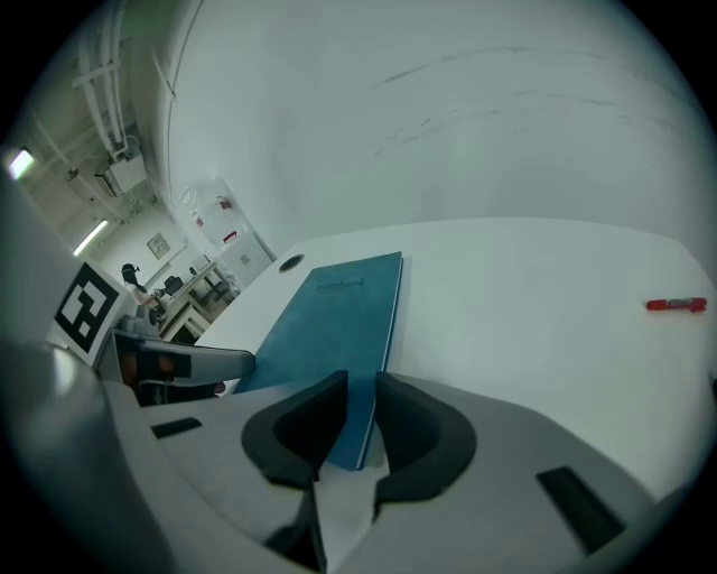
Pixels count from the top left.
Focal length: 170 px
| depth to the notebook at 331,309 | 17.0 cm |
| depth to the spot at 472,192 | 34.3 cm |
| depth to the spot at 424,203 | 43.0 cm |
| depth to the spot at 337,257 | 29.8 cm |
